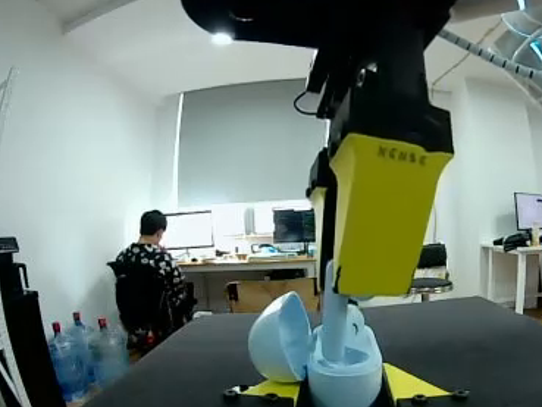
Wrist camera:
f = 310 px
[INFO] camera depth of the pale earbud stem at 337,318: 9 centimetres.
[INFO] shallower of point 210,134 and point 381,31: Point 381,31.
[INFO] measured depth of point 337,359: 9 centimetres.
